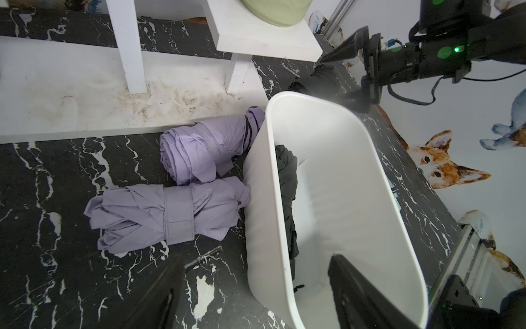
Is the strip of image to the left of the white stand at <130, 62> narrower than the strip to its right?
A: yes B: no
=> A: yes
Which way, left or right, should the robot turn its wrist to bring the white stand at <130, 62> to the middle of the picture?
A: left B: right
=> A: left
